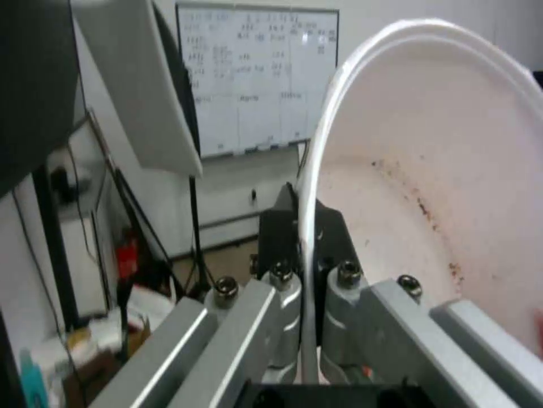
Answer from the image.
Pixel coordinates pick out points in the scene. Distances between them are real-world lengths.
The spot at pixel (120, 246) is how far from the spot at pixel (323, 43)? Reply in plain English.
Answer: ~2.42 m
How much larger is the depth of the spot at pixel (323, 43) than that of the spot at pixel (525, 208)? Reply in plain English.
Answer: 2.62 m more distance.
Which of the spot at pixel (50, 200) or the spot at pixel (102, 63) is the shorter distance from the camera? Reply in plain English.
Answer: The spot at pixel (50, 200) is in front.
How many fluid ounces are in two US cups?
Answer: There are 16 US fluid ounces in two US cups.
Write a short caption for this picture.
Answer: Gripper at the rim of a stained white container
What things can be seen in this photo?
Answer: A metal gripper, a white round container with reddish-brown marks inside, a whiteboard with writing, a tilted panel on a stand, cables and some clutter on the floor.
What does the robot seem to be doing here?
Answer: Gripping a white container by its rim
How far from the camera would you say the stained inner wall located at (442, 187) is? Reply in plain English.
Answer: 0.23 m from the camera.
